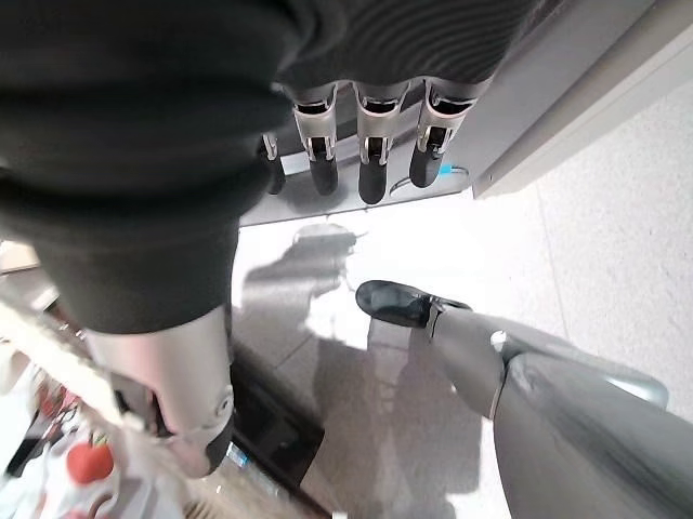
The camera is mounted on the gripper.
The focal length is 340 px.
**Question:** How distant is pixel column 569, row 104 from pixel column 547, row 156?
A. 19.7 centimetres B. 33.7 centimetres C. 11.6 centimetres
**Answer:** C

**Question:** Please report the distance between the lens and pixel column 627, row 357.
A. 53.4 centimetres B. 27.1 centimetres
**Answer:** A

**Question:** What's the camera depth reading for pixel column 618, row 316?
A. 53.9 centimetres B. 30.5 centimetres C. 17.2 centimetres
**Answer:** A

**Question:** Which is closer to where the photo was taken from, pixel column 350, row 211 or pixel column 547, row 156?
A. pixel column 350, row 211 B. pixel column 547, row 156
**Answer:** B

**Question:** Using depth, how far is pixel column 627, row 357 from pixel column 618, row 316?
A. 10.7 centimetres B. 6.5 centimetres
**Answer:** B

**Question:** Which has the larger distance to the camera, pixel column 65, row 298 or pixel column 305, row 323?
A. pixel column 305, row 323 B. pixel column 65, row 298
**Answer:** A

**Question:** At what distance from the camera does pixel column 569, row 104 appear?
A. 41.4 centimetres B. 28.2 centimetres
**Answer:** B

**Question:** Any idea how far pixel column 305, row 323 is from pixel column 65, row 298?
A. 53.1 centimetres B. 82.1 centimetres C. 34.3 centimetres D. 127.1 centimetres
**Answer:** A

